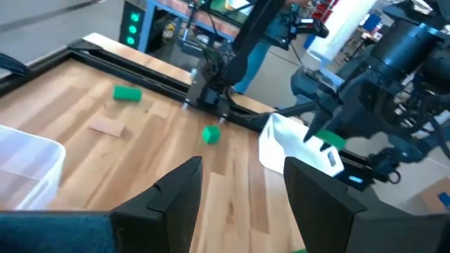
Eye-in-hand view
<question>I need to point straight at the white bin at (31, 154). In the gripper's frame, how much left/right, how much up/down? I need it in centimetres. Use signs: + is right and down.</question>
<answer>-28.1, 8.4</answer>
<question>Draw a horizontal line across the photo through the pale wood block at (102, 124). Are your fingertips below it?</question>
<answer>yes</answer>
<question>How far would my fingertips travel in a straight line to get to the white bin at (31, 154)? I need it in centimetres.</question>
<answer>34.6</answer>
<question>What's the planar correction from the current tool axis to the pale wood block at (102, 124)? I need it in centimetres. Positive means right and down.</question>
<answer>-26.0, 9.0</answer>
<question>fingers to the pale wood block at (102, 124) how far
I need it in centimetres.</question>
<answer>43.1</answer>
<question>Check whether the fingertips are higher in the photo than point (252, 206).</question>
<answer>yes</answer>
